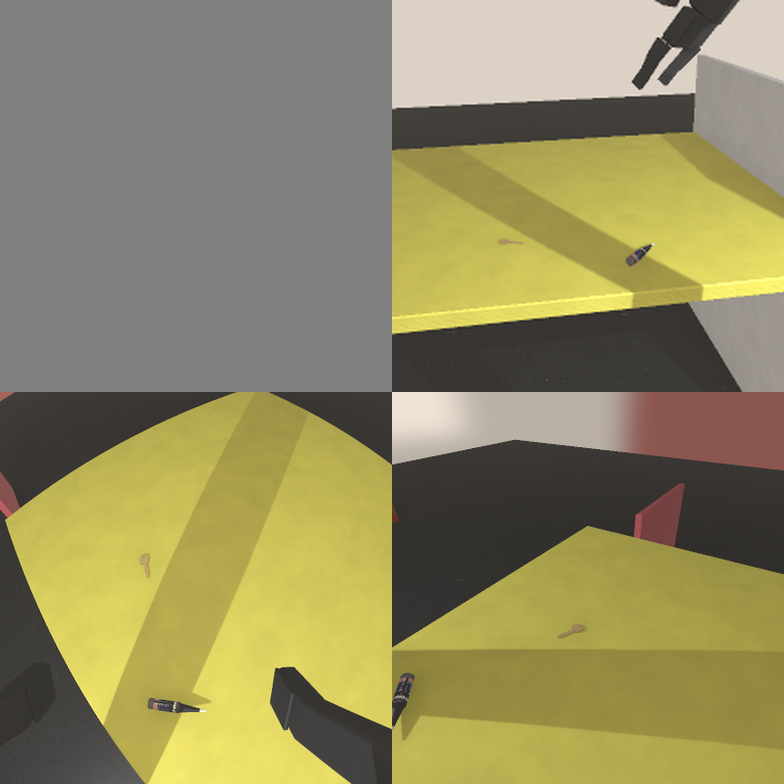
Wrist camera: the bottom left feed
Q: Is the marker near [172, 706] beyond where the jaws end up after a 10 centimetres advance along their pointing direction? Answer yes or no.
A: Yes
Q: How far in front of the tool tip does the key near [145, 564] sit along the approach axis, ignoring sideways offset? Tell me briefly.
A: 39.7 centimetres ahead.
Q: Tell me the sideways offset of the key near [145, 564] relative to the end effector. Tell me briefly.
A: About 6.0 centimetres left.
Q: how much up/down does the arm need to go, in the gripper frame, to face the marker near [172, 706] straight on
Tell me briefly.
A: Moving 17.4 centimetres down aligns it.
